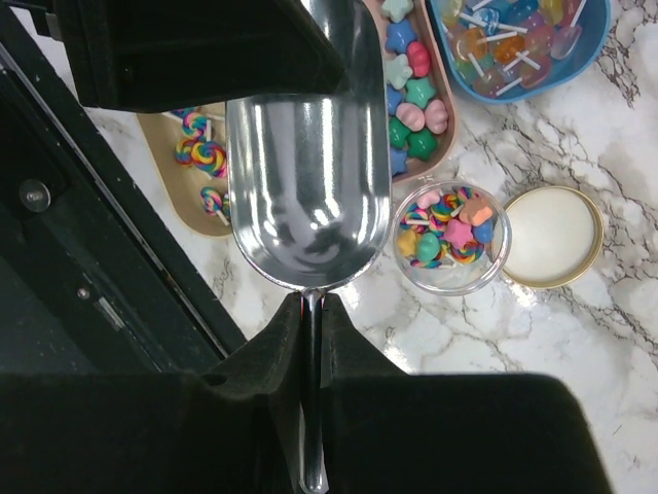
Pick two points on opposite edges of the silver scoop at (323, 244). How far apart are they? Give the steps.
Physical span ≈ 5.0 cm
Edges: (240, 249), (385, 242)
Apparent span = sqrt((385 - 240)^2 + (249 - 242)^2) = 145 px
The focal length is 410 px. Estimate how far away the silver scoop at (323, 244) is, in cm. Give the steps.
Depth = focal length * physical span / apparent span = 410 * 5.0 / 145 = 14.1 cm
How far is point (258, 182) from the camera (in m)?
0.140
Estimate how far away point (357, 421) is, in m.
0.032
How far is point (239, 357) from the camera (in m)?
0.088
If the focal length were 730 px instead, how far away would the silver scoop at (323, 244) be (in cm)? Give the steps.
Depth = focal length * physical span / apparent span = 730 * 5.0 / 145 = 25.2 cm
